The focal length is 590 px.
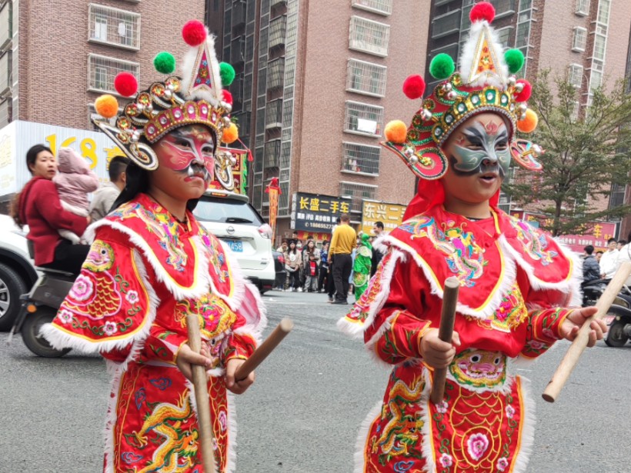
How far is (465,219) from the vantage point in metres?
1.96

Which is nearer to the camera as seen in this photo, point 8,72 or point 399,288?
point 399,288

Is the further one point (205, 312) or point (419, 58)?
point (419, 58)

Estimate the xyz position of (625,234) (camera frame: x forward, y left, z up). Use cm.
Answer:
(3162, -1664, 8)

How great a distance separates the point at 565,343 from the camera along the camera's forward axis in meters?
7.94

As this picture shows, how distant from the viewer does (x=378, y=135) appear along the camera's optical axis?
2544 centimetres

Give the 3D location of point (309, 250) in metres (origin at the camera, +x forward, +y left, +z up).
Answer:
(16.41, 0.16, -0.38)

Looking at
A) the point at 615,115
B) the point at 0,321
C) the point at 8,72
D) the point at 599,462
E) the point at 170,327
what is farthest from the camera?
the point at 8,72

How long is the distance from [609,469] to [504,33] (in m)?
26.4

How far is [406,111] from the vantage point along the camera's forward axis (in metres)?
25.8

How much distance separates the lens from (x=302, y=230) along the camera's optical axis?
917 inches

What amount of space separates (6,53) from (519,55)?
22494 mm

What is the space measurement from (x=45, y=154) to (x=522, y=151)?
12.9ft

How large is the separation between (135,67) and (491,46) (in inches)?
784

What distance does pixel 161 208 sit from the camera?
195cm

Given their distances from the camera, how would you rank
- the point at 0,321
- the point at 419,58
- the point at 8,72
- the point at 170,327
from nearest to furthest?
1. the point at 170,327
2. the point at 0,321
3. the point at 8,72
4. the point at 419,58

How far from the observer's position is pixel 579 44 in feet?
85.6

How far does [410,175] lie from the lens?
87.6ft

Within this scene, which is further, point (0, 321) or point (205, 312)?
point (0, 321)

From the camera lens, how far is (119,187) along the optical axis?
4044 mm

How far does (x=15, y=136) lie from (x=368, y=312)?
17.9 metres

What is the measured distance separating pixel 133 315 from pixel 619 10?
30867 millimetres

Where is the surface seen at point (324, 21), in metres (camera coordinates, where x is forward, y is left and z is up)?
(24.26, -0.37, 8.82)
